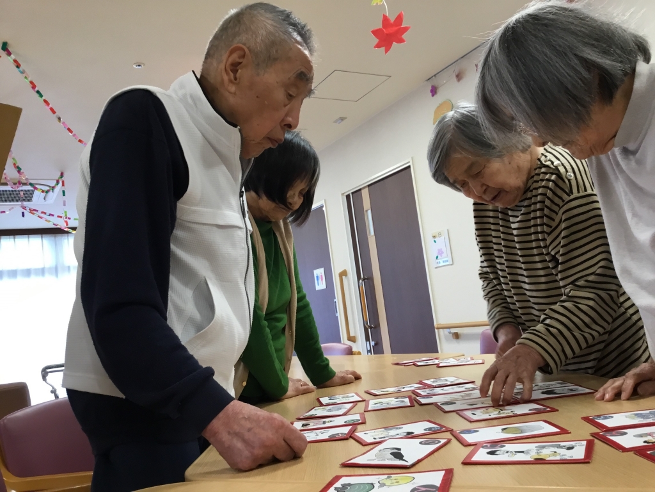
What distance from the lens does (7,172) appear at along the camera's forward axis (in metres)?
5.63

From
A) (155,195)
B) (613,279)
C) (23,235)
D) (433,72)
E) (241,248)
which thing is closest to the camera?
(155,195)

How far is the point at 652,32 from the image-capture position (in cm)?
309

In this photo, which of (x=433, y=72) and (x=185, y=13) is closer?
(x=185, y=13)

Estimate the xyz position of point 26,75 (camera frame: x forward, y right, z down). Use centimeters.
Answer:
(364, -209, -119)

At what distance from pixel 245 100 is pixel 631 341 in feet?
3.61

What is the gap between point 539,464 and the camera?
0.65 metres

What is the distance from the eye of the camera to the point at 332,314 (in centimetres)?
627

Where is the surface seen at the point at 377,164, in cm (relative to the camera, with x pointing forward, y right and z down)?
(532, 51, -83)

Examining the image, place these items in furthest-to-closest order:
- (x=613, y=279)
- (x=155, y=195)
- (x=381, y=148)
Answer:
(x=381, y=148)
(x=613, y=279)
(x=155, y=195)

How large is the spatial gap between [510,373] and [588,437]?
30 cm

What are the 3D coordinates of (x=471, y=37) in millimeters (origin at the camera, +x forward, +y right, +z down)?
(3703, 1018, -1475)

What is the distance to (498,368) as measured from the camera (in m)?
1.09

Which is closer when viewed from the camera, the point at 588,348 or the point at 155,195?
the point at 155,195

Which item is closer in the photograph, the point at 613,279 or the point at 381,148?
the point at 613,279

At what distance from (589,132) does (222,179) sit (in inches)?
27.8

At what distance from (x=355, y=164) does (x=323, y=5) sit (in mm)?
2551

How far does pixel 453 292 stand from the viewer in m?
4.50

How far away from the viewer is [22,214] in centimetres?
697

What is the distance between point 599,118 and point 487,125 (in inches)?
9.7

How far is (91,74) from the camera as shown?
377 cm

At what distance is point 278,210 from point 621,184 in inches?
35.2

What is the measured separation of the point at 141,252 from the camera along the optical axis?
0.78 meters
